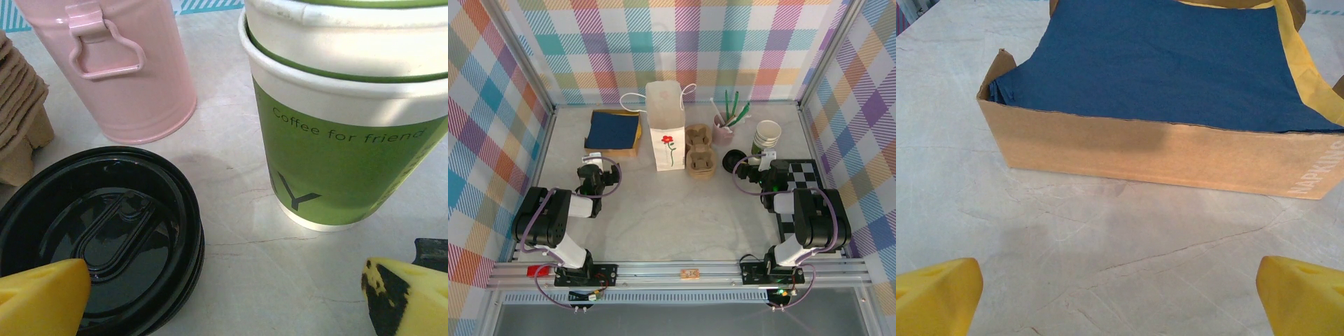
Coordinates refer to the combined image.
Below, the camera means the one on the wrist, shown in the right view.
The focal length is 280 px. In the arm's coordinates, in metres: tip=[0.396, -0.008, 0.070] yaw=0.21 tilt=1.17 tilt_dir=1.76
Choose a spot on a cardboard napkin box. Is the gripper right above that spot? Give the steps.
Cardboard napkin box: at (1162, 150)
Spot straight below the gripper: (1114, 312)
Gap right in the picture ~ 0.025 m
Gap up in the picture ~ 0.069 m
Picture right, in the arm's axes = (cos(yaw), sin(yaw)) = (cos(0.21), sin(0.21)) = (0.978, 0.208)
Picture up, in the arm's axes = (-sin(yaw), cos(yaw)) = (-0.208, 0.978)
Move = gap right * picture right + gap up * picture up = 0.025 * (0.978, 0.208) + 0.069 * (-0.208, 0.978) = (0.010, 0.073) m
New position = tip + move = (0.396, -0.008) + (0.010, 0.073) = (0.406, 0.065) m
Length of the move = sqrt(0.010**2 + 0.073**2) = 0.074 m
Lined up (within 0.02 m)? 0.074 >= 0.02, so no
